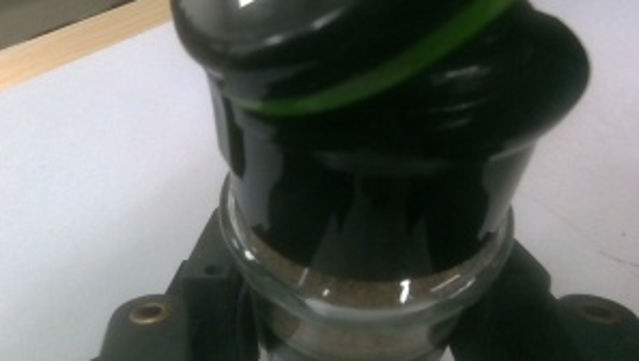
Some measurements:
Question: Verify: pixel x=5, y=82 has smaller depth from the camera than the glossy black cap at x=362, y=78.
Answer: nope

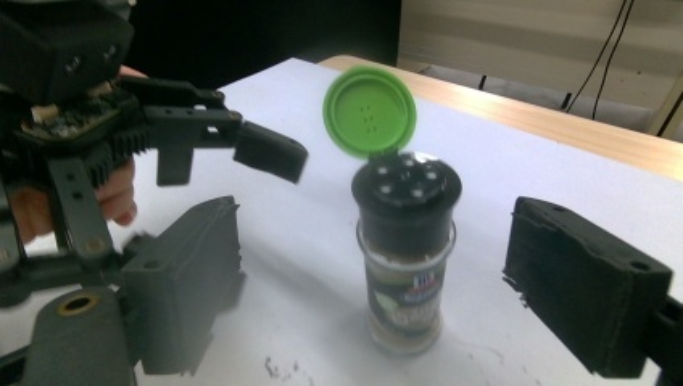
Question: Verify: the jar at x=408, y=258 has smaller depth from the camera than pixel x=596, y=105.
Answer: yep

